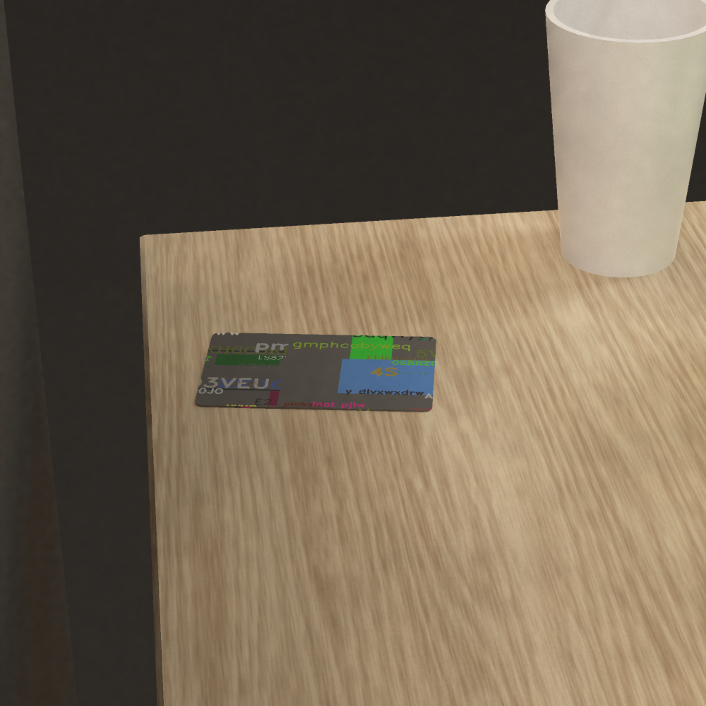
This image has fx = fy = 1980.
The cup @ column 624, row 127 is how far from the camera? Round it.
Approximately 0.76 meters.
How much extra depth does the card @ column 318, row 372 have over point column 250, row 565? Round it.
Approximately 0.10 meters.
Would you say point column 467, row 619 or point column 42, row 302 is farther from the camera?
Point column 42, row 302.
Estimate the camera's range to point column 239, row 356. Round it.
Approximately 0.74 meters.
